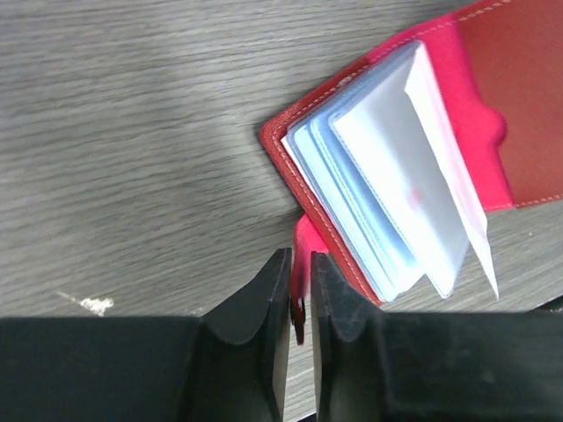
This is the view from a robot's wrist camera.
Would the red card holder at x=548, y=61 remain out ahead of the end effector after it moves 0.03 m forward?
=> yes
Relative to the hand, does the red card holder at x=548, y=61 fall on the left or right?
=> right
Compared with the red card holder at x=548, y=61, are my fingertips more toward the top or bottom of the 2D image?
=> bottom
